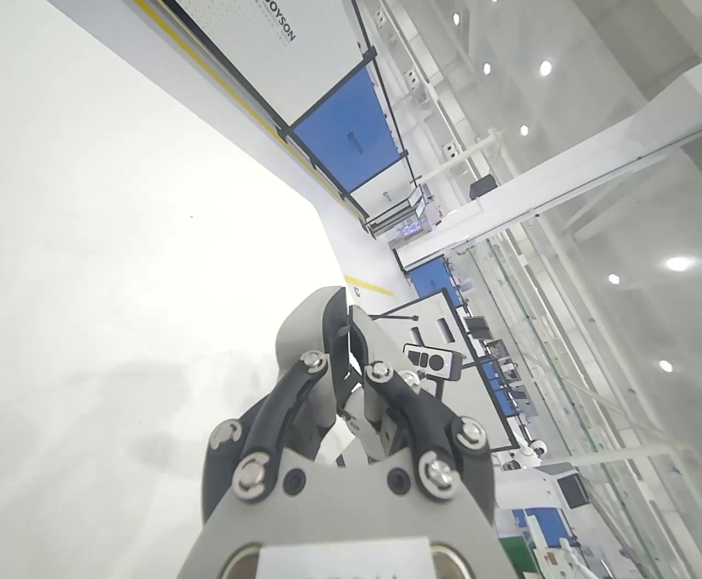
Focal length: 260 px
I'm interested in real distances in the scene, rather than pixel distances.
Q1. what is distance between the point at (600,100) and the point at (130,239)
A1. approx. 4.29 meters

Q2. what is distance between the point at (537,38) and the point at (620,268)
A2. approx. 3.12 meters

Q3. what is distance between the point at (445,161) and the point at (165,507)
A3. approx. 5.22 meters

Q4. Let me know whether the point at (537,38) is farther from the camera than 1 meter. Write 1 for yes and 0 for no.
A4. 1

